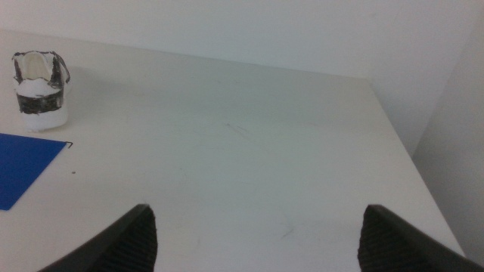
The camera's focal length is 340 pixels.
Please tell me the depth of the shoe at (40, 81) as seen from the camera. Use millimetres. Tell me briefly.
The estimated depth of the shoe at (40, 81) from the camera is 363 millimetres.
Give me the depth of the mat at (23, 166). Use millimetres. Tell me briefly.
From the viewpoint of this photo, the mat at (23, 166) is 334 millimetres away.
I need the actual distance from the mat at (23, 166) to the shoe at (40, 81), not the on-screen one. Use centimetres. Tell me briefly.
The distance from the mat at (23, 166) to the shoe at (40, 81) is 9.2 centimetres.
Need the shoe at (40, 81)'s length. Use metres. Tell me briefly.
The real-world length of the shoe at (40, 81) comes to approximately 0.084 metres.
